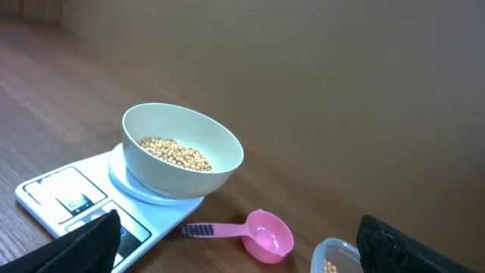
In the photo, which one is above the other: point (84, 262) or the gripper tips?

the gripper tips

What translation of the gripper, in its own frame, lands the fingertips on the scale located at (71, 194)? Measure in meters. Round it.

left by 0.19; down by 0.10; forward by 0.15

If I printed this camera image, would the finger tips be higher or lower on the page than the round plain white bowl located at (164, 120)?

lower

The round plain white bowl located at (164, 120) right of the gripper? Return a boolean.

false

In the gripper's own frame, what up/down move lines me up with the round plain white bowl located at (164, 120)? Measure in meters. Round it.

down by 0.07

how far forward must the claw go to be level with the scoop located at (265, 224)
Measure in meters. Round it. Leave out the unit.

0.21

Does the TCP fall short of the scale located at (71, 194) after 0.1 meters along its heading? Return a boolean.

true

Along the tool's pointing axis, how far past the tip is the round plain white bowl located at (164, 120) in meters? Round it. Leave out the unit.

0.30

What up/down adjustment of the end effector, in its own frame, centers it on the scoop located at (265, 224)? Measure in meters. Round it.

down by 0.20

